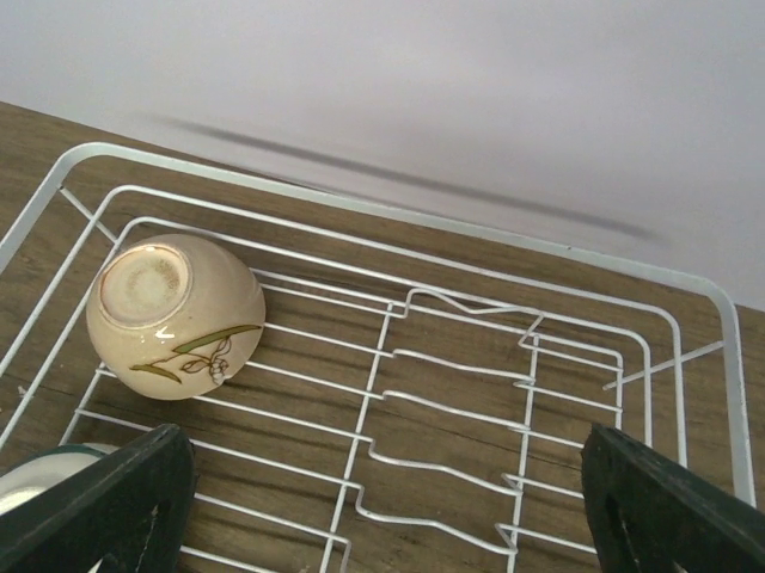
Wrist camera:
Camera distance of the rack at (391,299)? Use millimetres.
about 373 mm
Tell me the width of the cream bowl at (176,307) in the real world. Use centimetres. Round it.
about 10 cm
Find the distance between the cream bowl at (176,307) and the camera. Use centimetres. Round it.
about 28 cm
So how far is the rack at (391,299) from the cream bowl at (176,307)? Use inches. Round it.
about 6 in
